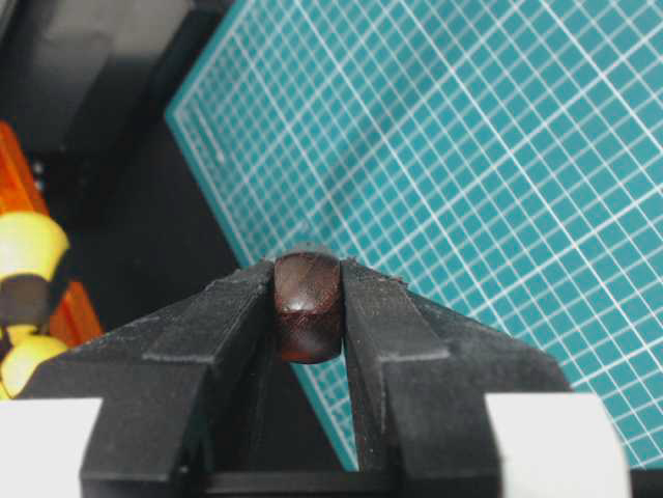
the depth at the spot at (376, 165)? No need to be exact. Somewhere near 35 centimetres.
Report the depth value at the spot at (660, 114). No need to be exact. Maybe 25 centimetres.
Let me know the depth of the spot at (68, 201). No need to be exact. Maybe 56 centimetres.
Which is the far one, the spot at (88, 170) or the spot at (300, 49)? Looks like the spot at (88, 170).
How far away from the viewer does the spot at (318, 26) sit? No need to be exact. Looks like 37 centimetres.
From this vantage point, how far off is the spot at (142, 334)? No need to be exact. 9 centimetres.
